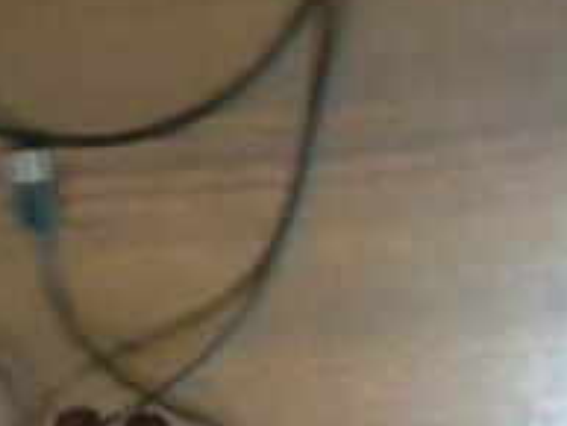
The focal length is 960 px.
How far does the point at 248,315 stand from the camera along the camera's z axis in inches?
14.35

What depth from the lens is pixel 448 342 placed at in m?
0.369

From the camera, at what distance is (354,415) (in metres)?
0.377

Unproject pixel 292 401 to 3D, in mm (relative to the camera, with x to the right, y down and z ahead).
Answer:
(1, 70, 375)

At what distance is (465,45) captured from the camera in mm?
336

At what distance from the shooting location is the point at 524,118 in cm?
34.4

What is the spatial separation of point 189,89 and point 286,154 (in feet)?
0.137

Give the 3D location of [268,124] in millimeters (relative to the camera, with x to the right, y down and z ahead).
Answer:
(-6, -32, 343)

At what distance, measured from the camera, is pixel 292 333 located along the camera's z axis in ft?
1.204

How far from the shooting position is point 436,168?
349 mm

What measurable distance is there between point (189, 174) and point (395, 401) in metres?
0.115

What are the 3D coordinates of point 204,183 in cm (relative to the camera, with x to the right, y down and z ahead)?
(-3.0, -1.1, 34.9)

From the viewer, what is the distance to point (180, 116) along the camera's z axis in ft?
1.120

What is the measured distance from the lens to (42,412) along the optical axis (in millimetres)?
376

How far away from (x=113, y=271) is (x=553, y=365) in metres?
0.163
